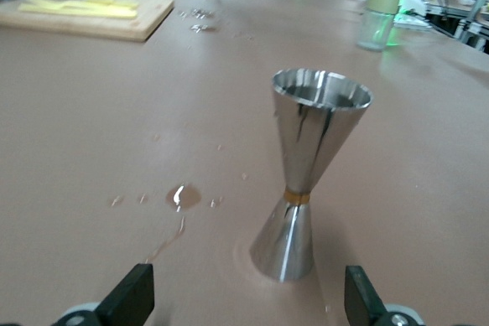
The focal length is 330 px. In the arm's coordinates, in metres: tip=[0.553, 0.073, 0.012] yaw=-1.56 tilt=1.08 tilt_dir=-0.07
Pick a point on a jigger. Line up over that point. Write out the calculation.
Jigger: at (313, 137)
Where the gripper would land: (246, 299)
Offset right in the image ≈ 0.020 m
Offset up in the image ≈ 0.019 m
Image right, in the arm's axes = (cos(yaw), sin(yaw)) = (cos(-1.56), sin(-1.56)) = (0.011, -1.000)
Image up, in the arm's axes = (-sin(yaw), cos(yaw)) = (1.000, 0.011)
Move = offset right · image right + offset up · image up = 0.020 · (0.011, -1.000) + 0.019 · (1.000, 0.011) = (0.019, -0.020) m
Target = tip + move = (0.553, 0.073) + (0.019, -0.020) = (0.572, 0.053) m
Length of the move = √(0.019² + (-0.020)²) = 0.028 m
Lined up already (within 0.02 m)? 0.028 ≥ 0.02, so no
